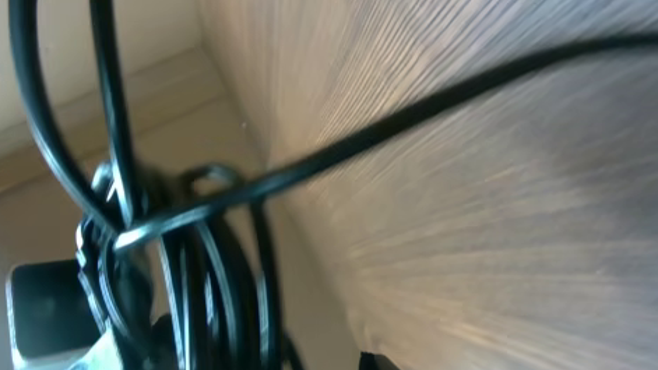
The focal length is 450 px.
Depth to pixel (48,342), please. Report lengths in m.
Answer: Around 0.174 meters.
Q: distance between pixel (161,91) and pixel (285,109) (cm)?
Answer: Close to 45.2 centimeters.
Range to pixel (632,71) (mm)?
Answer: It's roughly 125 millimeters from the lens.
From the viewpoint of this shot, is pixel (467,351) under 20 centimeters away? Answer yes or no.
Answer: No
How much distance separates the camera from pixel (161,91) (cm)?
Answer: About 83.7 centimeters from the camera.
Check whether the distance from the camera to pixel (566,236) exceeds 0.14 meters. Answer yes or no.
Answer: Yes
